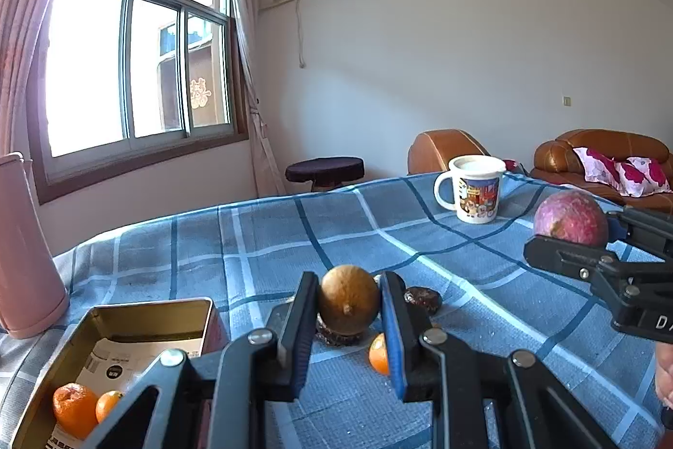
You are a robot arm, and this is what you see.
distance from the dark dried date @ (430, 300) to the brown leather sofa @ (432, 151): 133 cm
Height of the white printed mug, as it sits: 9 cm
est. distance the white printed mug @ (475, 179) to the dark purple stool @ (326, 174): 174 cm
